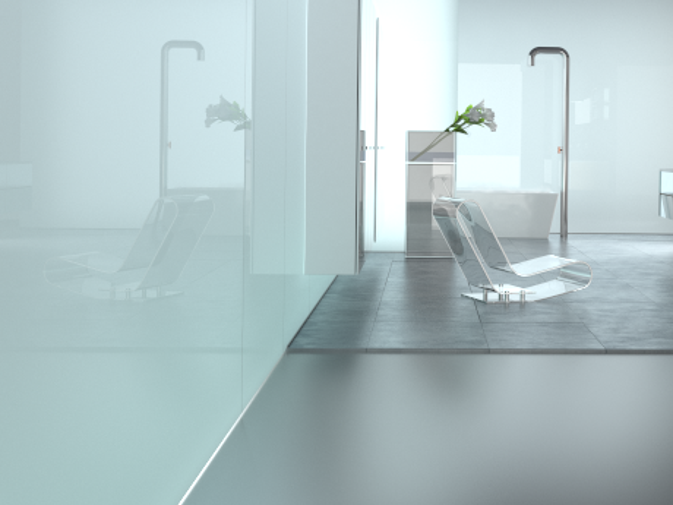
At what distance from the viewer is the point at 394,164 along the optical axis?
16010mm

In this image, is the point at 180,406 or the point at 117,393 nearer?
the point at 117,393

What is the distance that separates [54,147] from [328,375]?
4.57 metres

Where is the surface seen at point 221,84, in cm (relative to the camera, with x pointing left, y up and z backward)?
(49, 73, -566)

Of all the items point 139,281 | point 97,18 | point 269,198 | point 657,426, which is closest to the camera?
point 97,18

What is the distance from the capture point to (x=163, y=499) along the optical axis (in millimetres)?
4615

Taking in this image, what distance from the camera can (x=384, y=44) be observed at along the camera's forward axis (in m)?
14.4

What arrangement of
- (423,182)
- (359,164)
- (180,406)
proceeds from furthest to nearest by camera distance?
(423,182)
(359,164)
(180,406)

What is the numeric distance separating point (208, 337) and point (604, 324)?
189 inches

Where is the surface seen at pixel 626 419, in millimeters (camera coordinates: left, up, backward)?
(-1423, -822, -6317)

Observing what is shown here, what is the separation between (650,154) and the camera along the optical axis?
19548 mm

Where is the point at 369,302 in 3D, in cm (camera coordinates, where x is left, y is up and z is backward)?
(-28, -41, -1096)

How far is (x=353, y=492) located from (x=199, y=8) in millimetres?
1957

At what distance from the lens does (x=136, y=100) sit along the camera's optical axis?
13.3ft

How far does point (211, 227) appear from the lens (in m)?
5.48

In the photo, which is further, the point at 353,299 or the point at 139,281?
the point at 353,299

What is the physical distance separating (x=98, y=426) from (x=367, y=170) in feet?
24.1

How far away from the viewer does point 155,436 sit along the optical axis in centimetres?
446

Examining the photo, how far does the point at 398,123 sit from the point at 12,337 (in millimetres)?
13245

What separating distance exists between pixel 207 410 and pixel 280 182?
2.72 meters

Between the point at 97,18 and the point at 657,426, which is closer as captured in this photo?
the point at 97,18

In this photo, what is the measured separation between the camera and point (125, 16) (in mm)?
3860

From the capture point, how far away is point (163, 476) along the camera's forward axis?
460 centimetres
